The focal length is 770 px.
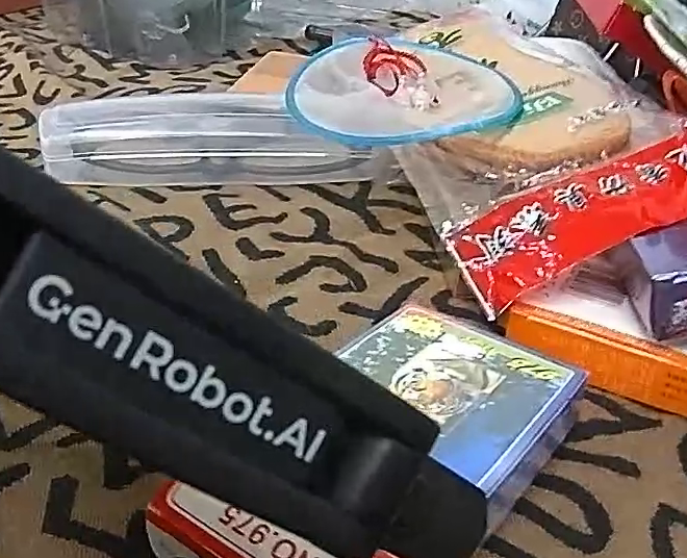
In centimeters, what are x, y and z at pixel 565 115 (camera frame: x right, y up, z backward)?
(8.4, 6.4, -28.5)

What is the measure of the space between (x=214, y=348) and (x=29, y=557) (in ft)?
0.38

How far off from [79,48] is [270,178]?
266 mm

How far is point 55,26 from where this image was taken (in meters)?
0.54

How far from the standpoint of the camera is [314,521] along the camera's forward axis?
8.8 cm

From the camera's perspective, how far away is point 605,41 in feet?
1.32

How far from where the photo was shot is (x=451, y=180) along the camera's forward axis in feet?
0.90

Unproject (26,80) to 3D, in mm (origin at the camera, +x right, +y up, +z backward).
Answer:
(-198, 131, -454)

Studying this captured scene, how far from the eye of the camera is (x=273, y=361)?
8.2cm

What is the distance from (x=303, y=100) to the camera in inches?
12.42

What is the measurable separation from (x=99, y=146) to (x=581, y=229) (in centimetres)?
21.2

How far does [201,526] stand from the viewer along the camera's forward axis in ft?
0.49

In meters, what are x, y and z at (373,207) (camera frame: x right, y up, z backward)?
(0.012, 0.030, -0.327)

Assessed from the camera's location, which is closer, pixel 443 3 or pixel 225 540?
pixel 225 540

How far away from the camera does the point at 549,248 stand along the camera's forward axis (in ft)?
0.78

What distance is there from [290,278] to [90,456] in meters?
0.11

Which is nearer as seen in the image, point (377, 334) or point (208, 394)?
point (208, 394)

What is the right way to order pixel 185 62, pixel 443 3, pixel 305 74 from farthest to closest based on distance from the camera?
pixel 443 3
pixel 185 62
pixel 305 74

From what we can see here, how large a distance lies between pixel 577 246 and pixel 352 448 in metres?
0.16

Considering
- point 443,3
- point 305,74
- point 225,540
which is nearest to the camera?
point 225,540

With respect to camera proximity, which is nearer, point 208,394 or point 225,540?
point 208,394

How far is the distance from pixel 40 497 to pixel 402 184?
225mm

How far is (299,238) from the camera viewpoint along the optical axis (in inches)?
11.97
